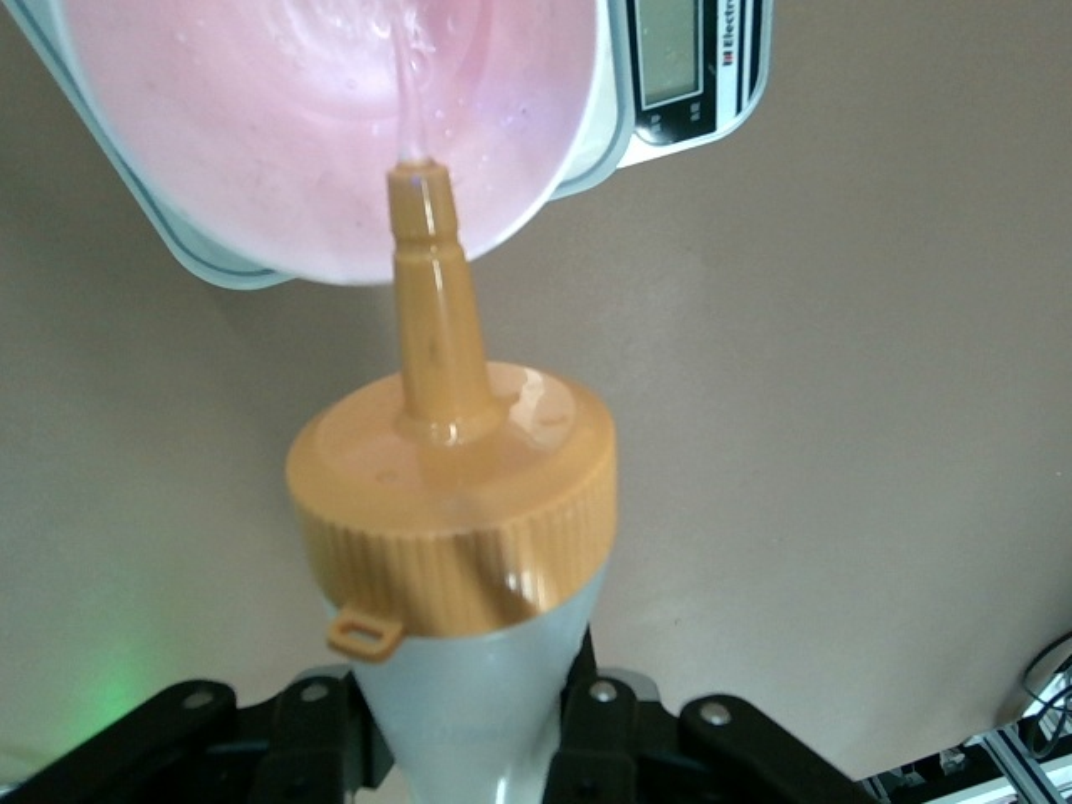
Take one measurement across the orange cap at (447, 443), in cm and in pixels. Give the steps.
Physical span ≈ 4.9 cm
Edges: (397, 247), (495, 628)
Apparent span = √((495 − 397)² + (628 − 247)²) = 393 px
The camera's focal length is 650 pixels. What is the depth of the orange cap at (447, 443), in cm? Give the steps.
Depth = focal length × physical span / apparent span = 650 × 4.9 / 393 = 8.1 cm
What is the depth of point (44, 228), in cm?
21.3
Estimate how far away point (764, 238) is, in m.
0.29
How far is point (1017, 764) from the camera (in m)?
0.95
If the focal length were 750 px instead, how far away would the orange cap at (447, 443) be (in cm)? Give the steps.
Depth = focal length × physical span / apparent span = 750 × 4.9 / 393 = 9.4 cm
